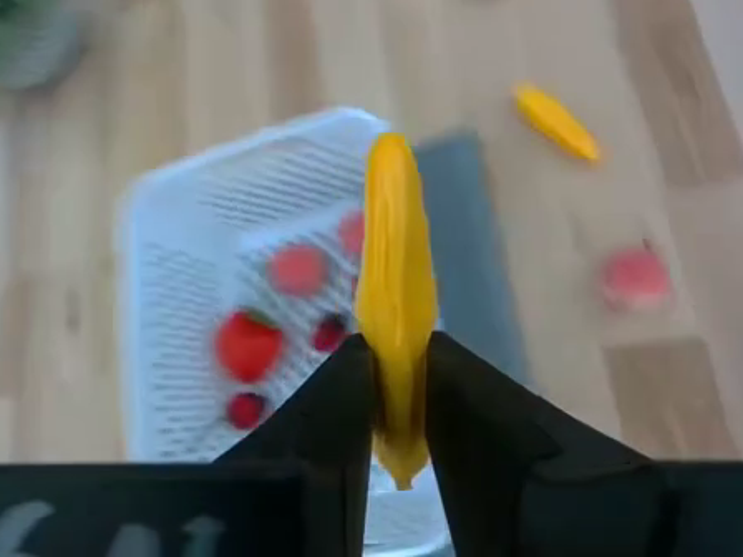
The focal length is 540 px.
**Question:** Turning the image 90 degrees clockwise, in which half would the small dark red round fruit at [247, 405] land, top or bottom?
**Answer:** Top

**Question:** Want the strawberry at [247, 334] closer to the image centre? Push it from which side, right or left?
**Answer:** Left

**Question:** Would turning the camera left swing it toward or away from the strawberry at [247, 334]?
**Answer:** Toward

